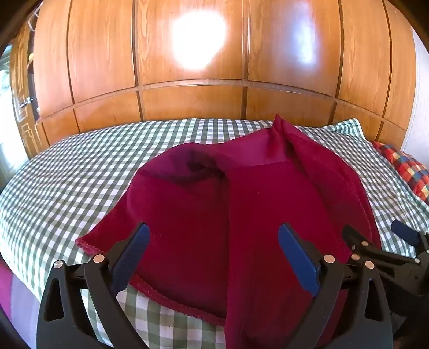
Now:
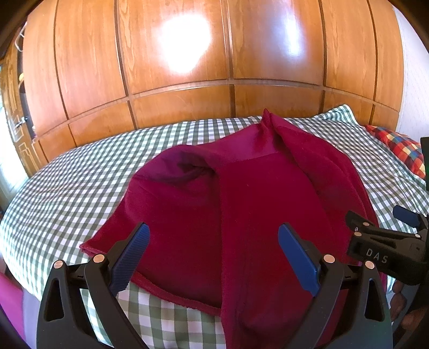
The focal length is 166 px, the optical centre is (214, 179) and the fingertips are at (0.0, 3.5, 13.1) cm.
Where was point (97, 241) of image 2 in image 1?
[95, 236]
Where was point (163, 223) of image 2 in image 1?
[166, 224]
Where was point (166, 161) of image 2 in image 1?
[173, 158]
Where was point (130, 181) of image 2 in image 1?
[134, 175]
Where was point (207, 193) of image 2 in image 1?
[215, 196]
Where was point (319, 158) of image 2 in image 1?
[328, 171]
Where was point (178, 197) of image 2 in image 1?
[184, 198]
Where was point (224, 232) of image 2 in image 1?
[231, 240]
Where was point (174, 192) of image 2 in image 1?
[180, 192]
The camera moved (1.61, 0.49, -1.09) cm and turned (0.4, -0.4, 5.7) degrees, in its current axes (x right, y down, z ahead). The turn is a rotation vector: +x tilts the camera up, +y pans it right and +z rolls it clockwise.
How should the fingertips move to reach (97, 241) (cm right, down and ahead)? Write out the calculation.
Same point in image 1: (95, 236)
Lens distortion: too large to triangulate
Estimated depth ≈ 17.9 cm
Right of the camera ≈ -16.5 cm
Down from the camera ≈ 8.7 cm
From the fingertips = (right, down, depth) - fingertips = (-16.5, 8.7, 17.9) - (0.0, 3.5, 13.1) = (-16.5, 5.2, 4.8) cm
If I closed now, would that point be between the fingertips? no
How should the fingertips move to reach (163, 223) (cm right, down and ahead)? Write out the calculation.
Same point in image 1: (166, 224)
Lens distortion: small
Corrected for the turn = (166, 224) rotated by (-0.4, 0.4, -5.7) degrees = (172, 230)
Parallax in x = 172 - 163 = 9 px, too small to triangulate
Estimated depth ≈ 21.3 cm
Right of the camera ≈ -6.9 cm
Down from the camera ≈ 6.0 cm
From the fingertips = (right, down, depth) - fingertips = (-6.9, 6.0, 21.3) - (0.0, 3.5, 13.1) = (-6.9, 2.5, 8.2) cm
If I closed now, would that point be between the fingertips? no
